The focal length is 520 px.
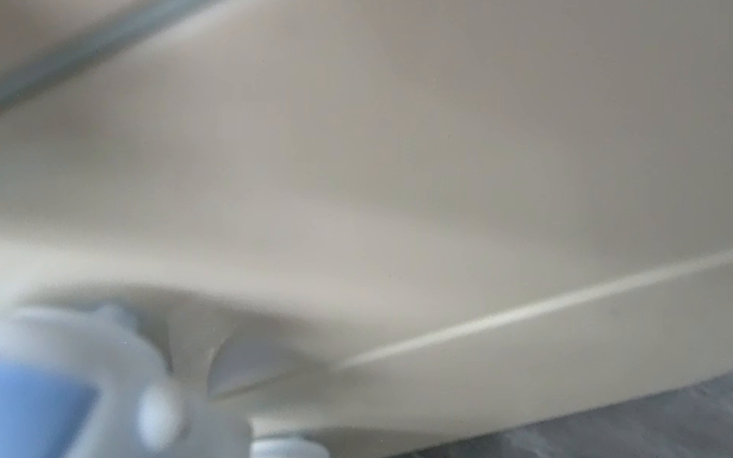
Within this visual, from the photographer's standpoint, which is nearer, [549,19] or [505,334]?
[549,19]

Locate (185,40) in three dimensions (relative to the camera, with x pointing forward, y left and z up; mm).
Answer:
(35, 13, 13)

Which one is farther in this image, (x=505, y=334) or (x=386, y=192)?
(x=505, y=334)

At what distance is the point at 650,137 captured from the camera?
0.053 meters

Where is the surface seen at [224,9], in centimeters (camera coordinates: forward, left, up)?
(3.5, 1.0, 1.4)

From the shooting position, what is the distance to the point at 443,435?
0.114 m

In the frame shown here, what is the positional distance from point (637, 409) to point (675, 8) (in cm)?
9.0

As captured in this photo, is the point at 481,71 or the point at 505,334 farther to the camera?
the point at 505,334

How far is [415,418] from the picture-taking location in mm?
101

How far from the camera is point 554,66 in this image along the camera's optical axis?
4.5 centimetres

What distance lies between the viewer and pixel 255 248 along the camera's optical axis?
0.172ft

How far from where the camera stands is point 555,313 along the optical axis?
3.02 inches

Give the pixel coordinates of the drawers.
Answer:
(474, 193)

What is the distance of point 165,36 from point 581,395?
0.098 metres

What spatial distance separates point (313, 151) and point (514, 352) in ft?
0.174

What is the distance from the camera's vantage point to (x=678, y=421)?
112mm

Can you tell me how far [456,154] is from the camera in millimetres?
49
